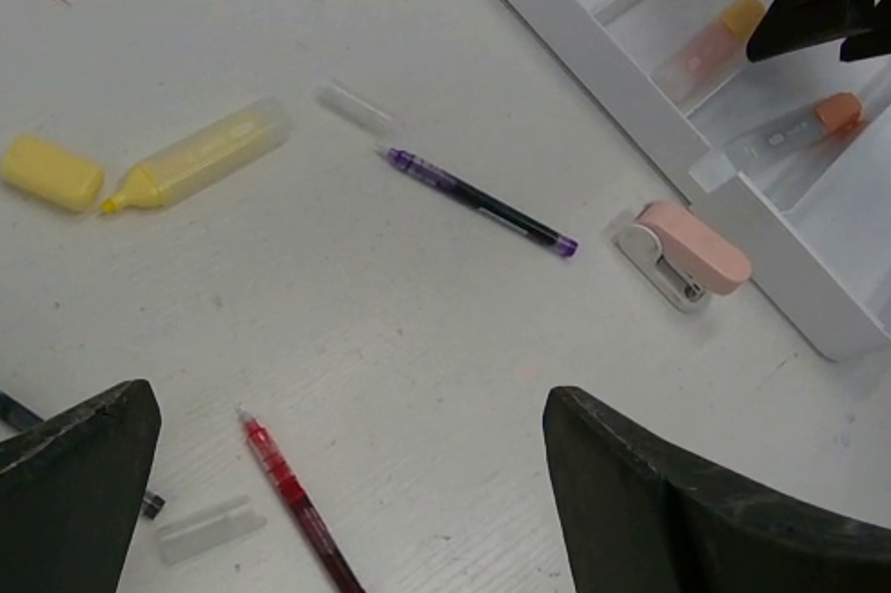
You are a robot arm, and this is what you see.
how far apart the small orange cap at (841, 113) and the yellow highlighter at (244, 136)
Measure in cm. about 39.0 cm
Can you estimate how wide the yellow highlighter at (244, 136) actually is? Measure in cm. about 2.4 cm
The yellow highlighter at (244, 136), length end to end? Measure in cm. about 10.5 cm
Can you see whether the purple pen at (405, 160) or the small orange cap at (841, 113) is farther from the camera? the small orange cap
